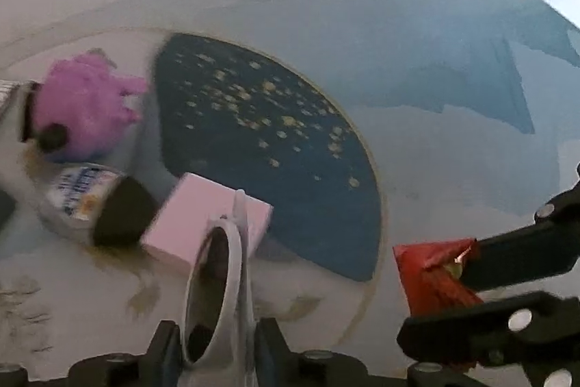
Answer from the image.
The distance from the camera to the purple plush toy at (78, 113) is 8.3 inches.
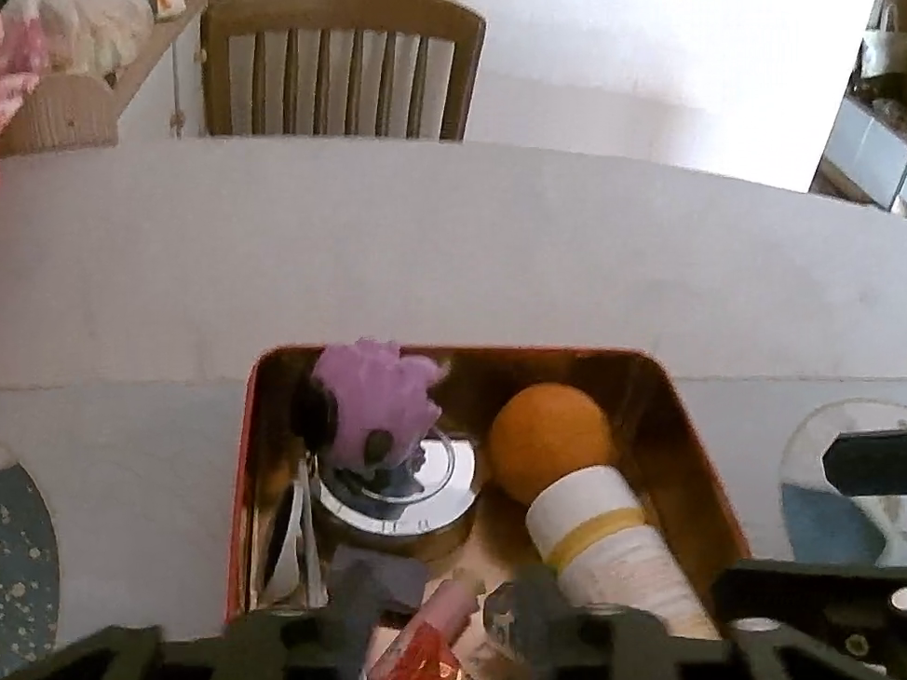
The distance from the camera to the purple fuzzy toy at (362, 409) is 9.9 inches.
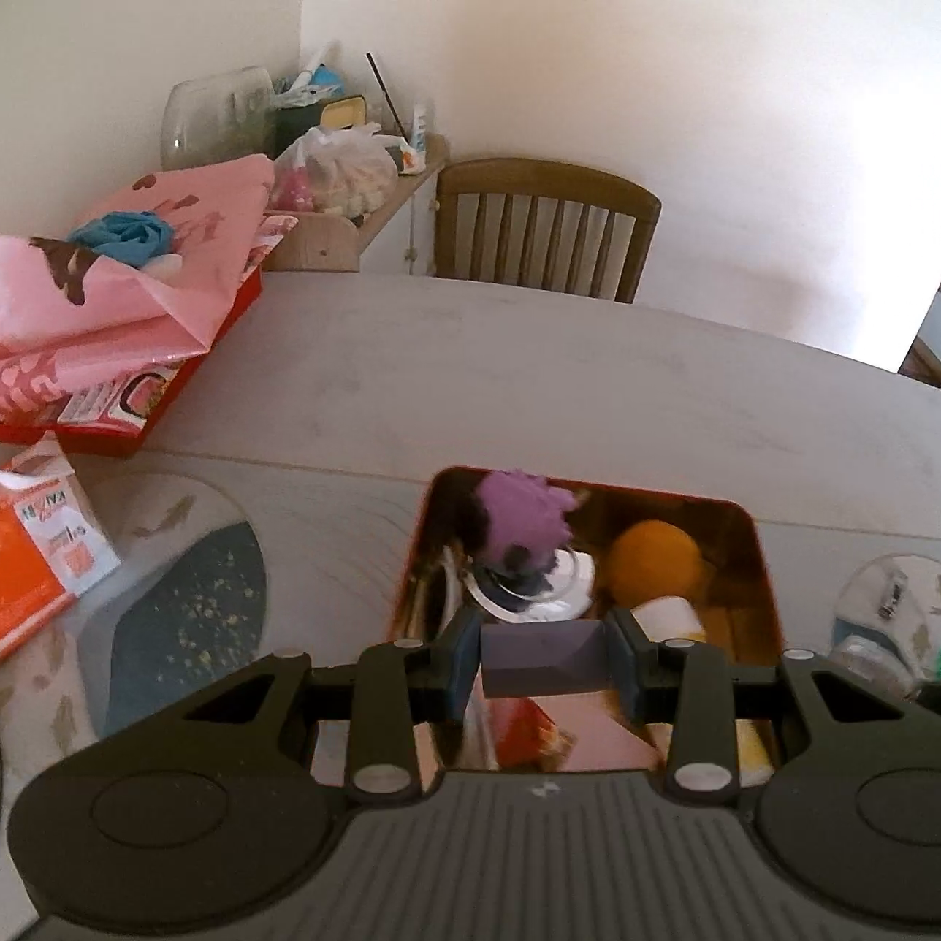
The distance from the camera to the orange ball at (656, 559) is 10.7 inches.
